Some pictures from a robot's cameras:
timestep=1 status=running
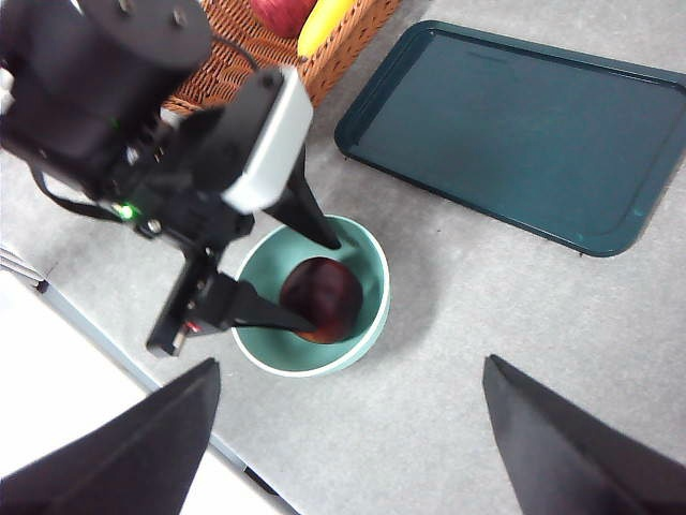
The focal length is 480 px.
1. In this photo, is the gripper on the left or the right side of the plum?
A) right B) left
A)
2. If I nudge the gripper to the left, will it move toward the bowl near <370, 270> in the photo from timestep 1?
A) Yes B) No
B)
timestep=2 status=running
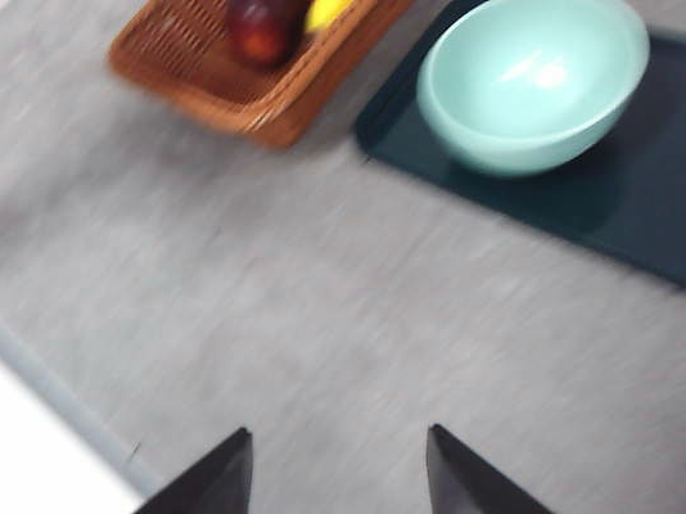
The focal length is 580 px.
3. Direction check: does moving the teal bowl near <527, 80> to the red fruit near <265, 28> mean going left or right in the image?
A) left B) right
A)
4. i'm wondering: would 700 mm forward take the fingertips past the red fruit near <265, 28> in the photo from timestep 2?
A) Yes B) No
A)
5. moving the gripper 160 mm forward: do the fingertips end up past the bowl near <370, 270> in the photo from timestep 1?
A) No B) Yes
A)
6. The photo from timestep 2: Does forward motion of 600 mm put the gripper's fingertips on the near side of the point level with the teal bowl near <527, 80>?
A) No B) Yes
A)
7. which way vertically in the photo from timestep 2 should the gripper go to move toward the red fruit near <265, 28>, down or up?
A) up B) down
A)
